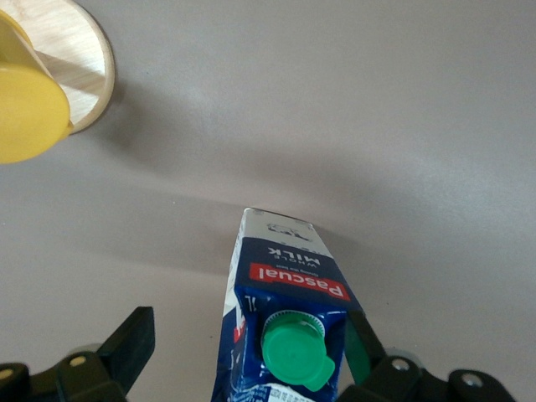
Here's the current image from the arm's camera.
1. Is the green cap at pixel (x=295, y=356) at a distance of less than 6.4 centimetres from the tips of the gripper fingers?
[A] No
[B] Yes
[B]
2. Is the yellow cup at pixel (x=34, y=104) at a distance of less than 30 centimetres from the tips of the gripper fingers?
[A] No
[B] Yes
[B]
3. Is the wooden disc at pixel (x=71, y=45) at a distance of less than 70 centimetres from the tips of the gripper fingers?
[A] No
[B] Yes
[B]
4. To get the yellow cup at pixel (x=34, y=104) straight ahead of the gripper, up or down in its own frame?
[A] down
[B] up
[B]
